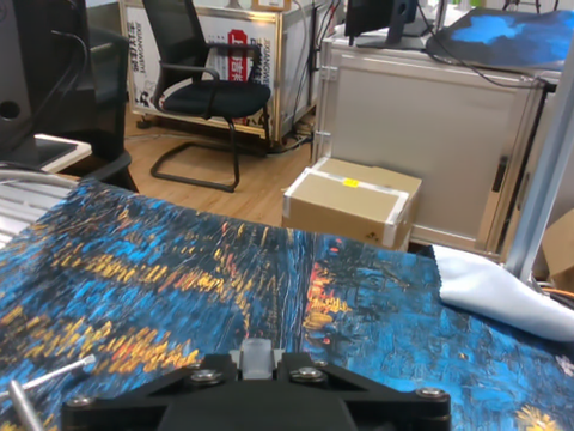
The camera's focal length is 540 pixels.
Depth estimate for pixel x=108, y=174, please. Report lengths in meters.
Its depth is about 1.49 m.
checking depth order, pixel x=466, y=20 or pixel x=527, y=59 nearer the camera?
Pixel x=527, y=59 is closer to the camera.
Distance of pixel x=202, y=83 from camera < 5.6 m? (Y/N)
Y
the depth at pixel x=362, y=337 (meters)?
0.63 m from the camera.
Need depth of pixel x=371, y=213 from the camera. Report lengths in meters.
That's 1.79 m.
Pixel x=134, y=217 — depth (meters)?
0.84 m or so.
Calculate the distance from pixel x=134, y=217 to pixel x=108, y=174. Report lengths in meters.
I get 0.71 m.
